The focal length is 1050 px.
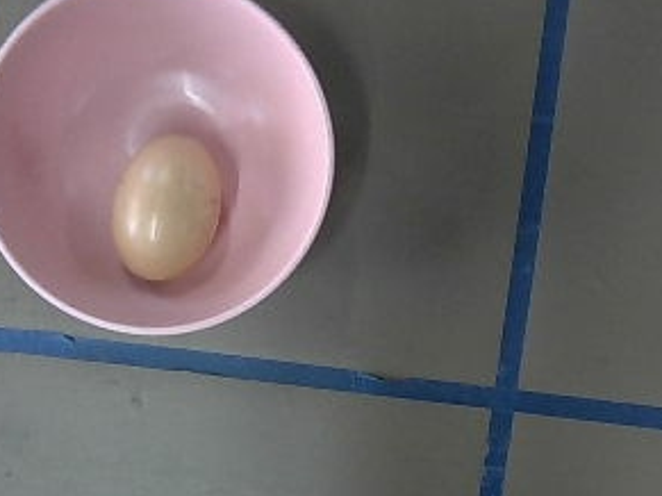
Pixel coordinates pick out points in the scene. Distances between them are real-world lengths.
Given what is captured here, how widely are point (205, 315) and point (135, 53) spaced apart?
110mm

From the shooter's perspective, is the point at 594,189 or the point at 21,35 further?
the point at 594,189

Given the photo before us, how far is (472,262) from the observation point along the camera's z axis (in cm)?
45.2

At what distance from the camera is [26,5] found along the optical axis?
0.445 metres

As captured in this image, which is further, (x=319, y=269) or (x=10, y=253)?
(x=319, y=269)

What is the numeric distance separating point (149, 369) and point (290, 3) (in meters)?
0.168

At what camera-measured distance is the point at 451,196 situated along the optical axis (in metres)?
0.451

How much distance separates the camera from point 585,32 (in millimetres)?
446

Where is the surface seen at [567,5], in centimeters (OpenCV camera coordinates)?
(10.0, -10.3, 44.5)

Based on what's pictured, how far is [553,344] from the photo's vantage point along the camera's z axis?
0.455 m

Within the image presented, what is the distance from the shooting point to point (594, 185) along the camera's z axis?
450 millimetres

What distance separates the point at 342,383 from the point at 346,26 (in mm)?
153

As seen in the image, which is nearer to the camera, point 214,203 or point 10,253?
point 10,253

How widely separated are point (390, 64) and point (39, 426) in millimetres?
216

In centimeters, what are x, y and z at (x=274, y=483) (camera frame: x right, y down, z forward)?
(-2.5, 10.3, 45.9)

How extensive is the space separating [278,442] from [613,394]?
5.81 inches

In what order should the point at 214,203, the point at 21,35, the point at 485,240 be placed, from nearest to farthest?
the point at 21,35
the point at 214,203
the point at 485,240

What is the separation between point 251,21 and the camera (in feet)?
1.301

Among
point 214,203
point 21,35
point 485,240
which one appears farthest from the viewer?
point 485,240

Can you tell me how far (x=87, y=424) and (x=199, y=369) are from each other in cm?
5.4

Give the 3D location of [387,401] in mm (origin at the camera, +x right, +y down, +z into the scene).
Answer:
(25, 67, 456)

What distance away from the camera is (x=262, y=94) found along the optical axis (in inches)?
16.81

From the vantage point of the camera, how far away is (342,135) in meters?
0.449
